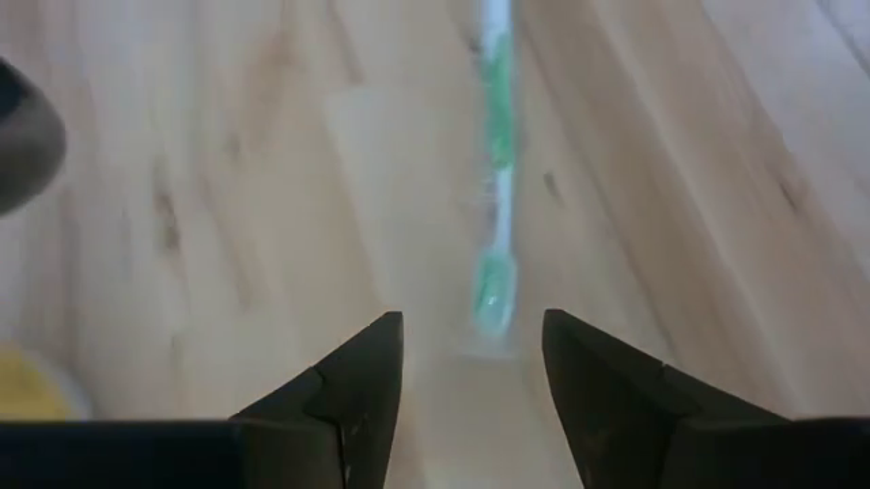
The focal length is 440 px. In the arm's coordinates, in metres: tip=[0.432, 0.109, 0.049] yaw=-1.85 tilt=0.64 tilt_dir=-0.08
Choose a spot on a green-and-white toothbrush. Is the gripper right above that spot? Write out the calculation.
Green-and-white toothbrush: pixel (495, 291)
Where the gripper would land: (489, 342)
Error right in the image ≈ 0.003 m
Error up in the image ≈ 0.020 m
Image right, in the arm's axes = (cos(yaw), sin(yaw)) = (cos(-1.85), sin(-1.85)) = (-0.276, -0.961)
Image up, in the arm's axes = (-sin(yaw), cos(yaw)) = (0.961, -0.276)
Move = error right · image right + error up · image up = 0.003 · (-0.276, -0.961) + 0.020 · (0.961, -0.276) = (0.018, -0.008) m
Goal = tip + move = (0.432, 0.109) + (0.018, -0.008) = (0.450, 0.101) m
Length of the move = √(0.018² + (-0.008)²) = 0.01970 m
Lined up (within 0.02 m)? 0.01970 < 0.02, so yes
